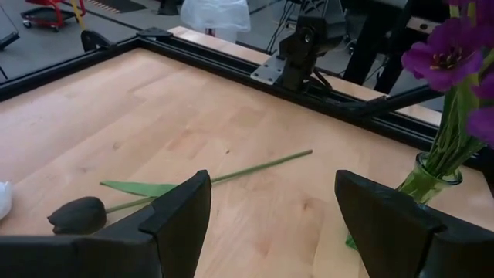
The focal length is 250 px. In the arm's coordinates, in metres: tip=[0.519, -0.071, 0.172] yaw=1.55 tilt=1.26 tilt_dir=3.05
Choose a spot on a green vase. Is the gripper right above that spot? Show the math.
Green vase: at (428, 181)
Going straight down, the gripper lands: below the picture
Error right in the picture ≈ 0.139 m
Error up in the picture ≈ 0.058 m
Picture right, in the arm's axes = (cos(yaw), sin(yaw)) = (cos(1.55), sin(1.55)) = (0.021, 1.000)
Picture up, in the arm's axes = (-sin(yaw), cos(yaw)) = (-1.000, 0.021)
Move = error right × picture right + error up × picture up = 0.139 × (0.021, 1.000) + 0.058 × (-1.000, 0.021) = (-0.055, 0.140) m
New position = tip + move = (0.519, -0.071) + (-0.055, 0.140) = (0.464, 0.069) m
Length of the move = √((-0.055)² + 0.140²) = 0.150 m
Lined up (within 0.02 m)? 0.150 ≥ 0.02, so no
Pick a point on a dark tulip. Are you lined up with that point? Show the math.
Dark tulip: at (77, 214)
Going straight down, the gripper lands: below the picture
Error right in the picture ≈ -0.144 m
Error up in the picture ≈ 0.063 m
Picture right, in the arm's axes = (cos(yaw), sin(yaw)) = (cos(1.55), sin(1.55)) = (0.021, 1.000)
Picture up, in the arm's axes = (-sin(yaw), cos(yaw)) = (-1.000, 0.021)
Move = error right × picture right + error up × picture up = -0.144 × (0.021, 1.000) + 0.063 × (-1.000, 0.021) = (-0.066, -0.143) m
New position = tip + move = (0.519, -0.071) + (-0.066, -0.143) = (0.453, -0.214) m
Length of the move = √((-0.066)² + (-0.143)²) = 0.157 m
Lined up (within 0.02 m)? 0.157 ≥ 0.02, so no
